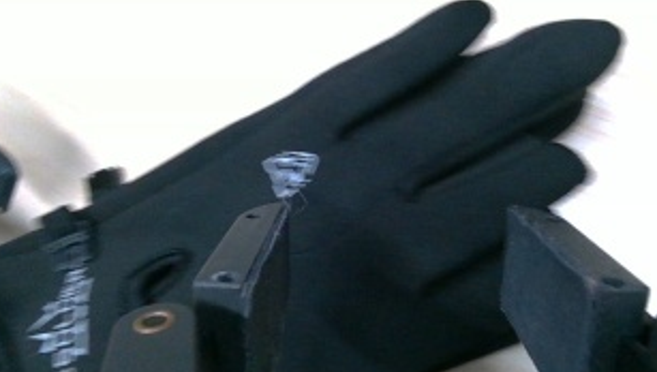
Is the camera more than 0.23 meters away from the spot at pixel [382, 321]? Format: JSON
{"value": false}
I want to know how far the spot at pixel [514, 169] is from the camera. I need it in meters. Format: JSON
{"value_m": 0.138}
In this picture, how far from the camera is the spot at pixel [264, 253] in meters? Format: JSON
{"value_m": 0.081}
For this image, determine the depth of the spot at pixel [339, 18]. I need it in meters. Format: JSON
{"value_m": 0.195}
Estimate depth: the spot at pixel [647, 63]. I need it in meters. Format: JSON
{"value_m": 0.153}
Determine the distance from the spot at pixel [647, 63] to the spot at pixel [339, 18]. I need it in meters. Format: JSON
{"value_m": 0.115}
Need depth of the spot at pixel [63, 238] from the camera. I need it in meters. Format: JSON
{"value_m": 0.165}
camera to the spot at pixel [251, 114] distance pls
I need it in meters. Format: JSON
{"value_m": 0.176}
